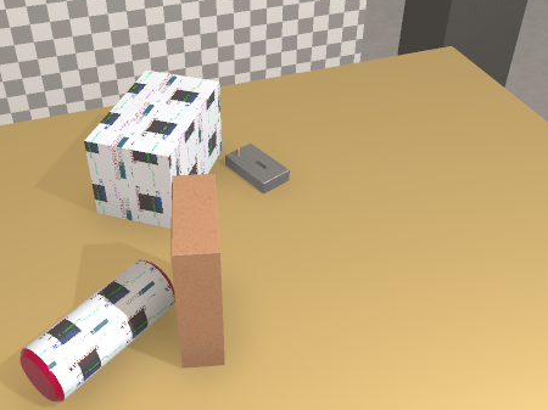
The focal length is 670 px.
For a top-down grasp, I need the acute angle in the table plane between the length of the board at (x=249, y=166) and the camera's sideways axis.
49°
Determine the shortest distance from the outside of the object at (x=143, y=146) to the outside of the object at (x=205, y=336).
80 mm
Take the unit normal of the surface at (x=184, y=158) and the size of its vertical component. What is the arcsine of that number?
0°
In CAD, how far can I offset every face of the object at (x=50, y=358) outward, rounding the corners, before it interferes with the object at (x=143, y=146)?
87 mm
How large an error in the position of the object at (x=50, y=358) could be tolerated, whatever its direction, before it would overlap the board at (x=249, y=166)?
186 mm
